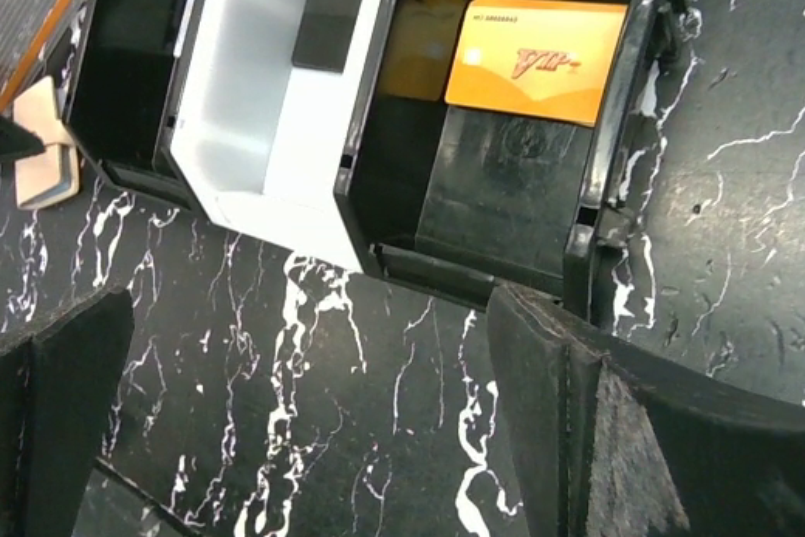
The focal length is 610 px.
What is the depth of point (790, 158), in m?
0.257
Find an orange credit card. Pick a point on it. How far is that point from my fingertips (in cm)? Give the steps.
Where the fingertips would meet: at (308, 294), depth ≈ 14.9 cm
Orange credit card: at (534, 56), depth ≈ 31.0 cm
Forward = object depth - fingertip depth = 31.0 - 14.9 = 16.1 cm
Right of the fingertips ≈ 10.7 cm
Down from the fingertips ≈ -10.3 cm
Total distance = sqrt(forward^2 + right^2 + down^2) = sqrt(16.1^2 + 10.7^2 + (-10.3)^2) = 21.9 cm
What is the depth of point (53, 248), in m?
0.556
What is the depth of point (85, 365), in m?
0.118
